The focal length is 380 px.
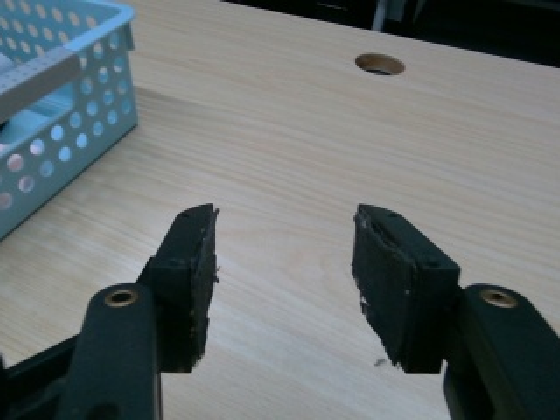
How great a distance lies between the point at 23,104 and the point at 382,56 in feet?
1.131

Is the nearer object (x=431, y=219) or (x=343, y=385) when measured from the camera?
(x=343, y=385)

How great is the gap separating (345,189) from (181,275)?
194 millimetres

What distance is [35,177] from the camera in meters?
0.204

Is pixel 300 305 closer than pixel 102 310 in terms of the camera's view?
No

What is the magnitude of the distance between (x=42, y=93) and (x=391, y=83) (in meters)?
0.292

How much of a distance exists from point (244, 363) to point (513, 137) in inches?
10.89

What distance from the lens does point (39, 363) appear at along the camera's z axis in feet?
0.194

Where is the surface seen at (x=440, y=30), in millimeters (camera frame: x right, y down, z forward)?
(405, -456, 992)

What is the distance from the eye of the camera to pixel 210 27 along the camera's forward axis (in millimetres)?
426

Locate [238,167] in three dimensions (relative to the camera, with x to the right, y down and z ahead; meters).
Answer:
(-0.028, -0.029, 0.260)

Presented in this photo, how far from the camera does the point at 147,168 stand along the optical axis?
0.823 feet

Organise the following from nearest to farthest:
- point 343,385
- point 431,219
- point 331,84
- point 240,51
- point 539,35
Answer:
point 343,385 < point 431,219 < point 331,84 < point 240,51 < point 539,35

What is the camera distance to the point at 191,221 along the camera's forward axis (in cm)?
9.1

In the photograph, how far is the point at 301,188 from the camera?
0.251 m

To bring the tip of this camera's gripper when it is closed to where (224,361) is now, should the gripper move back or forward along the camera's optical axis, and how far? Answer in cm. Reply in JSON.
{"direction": "forward", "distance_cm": 5.5}

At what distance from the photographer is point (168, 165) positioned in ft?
0.838

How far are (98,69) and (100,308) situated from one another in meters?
0.201

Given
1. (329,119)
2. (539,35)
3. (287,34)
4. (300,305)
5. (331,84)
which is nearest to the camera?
(300,305)

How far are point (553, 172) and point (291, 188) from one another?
0.629 feet

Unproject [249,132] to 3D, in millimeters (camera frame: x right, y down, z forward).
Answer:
(-24, -59, 290)

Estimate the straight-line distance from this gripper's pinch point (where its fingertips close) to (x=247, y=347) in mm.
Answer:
84

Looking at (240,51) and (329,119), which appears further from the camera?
(240,51)

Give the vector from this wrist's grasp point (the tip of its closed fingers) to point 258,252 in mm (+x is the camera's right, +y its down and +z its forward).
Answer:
(-13, 17, 98)

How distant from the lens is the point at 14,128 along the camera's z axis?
0.266 m

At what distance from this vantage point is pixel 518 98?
0.357m

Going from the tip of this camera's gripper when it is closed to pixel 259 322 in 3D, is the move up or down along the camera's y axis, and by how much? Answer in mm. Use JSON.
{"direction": "down", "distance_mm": 48}
